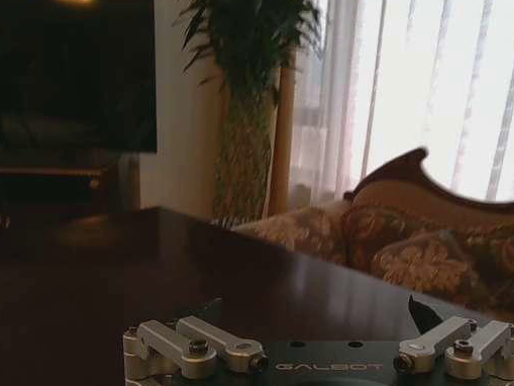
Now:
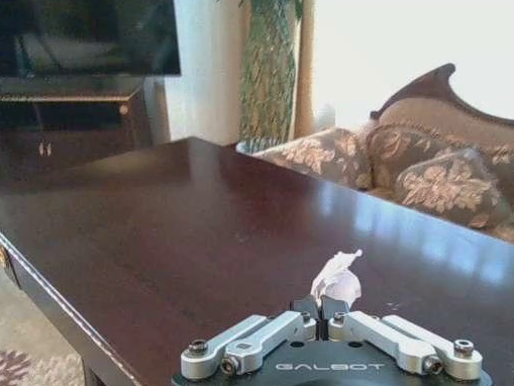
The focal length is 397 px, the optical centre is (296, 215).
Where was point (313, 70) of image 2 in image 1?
[288, 153]
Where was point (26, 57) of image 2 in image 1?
[1, 130]
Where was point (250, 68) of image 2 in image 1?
[227, 148]
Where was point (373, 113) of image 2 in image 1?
[347, 194]
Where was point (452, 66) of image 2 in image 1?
[424, 150]
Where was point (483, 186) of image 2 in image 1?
[460, 267]
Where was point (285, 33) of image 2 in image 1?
[262, 118]
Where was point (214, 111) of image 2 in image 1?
[188, 190]
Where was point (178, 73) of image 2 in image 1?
[154, 150]
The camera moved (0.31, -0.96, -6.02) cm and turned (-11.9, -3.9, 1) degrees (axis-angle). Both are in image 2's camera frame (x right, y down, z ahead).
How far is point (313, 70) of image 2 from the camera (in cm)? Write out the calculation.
Match in image 1: (288, 153)
Lens distortion: small
Corrected for the turn = (288, 153) rotated by (11.9, 3.9, -1) degrees = (314, 64)
Disparity in y = 64 - 70 = -6 px, too small to triangulate
Depth ≈ 275.6 cm
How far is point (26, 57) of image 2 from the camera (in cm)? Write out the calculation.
Match in image 1: (1, 130)
Lens distortion: small
Corrected for the turn = (1, 130) rotated by (11.9, 3.9, -1) degrees = (21, 50)
Disparity in y = 50 - 57 = -7 px, too small to triangulate
Depth ≈ 205.0 cm
